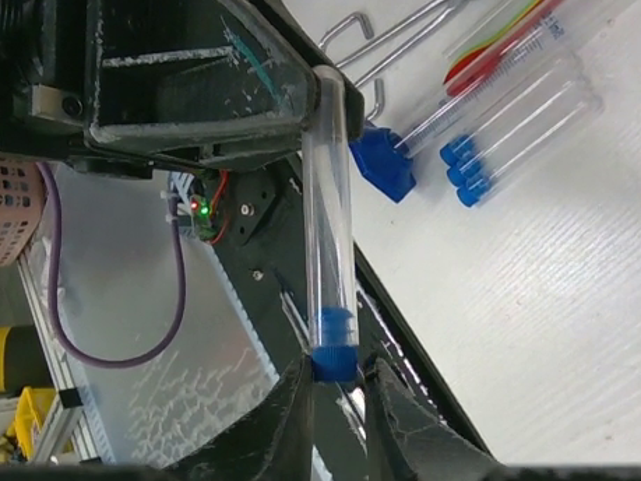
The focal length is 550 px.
**Question:** In a Cartesian frame with y pointing up over the image, would subtracting the y of the red rod @ (514, 32) from the y of the blue cap @ (334, 354) give a negative or positive number?
**Answer:** Negative.

**Question:** If this photo were rotated 180 degrees, would the red rod @ (514, 32) end up left of centre?
**Answer:** Yes.

**Question:** If the frame were rotated by two half-turns, where would the blue cap @ (334, 354) sit relative to the red rod @ (514, 32), right or left?
**Answer:** Left.

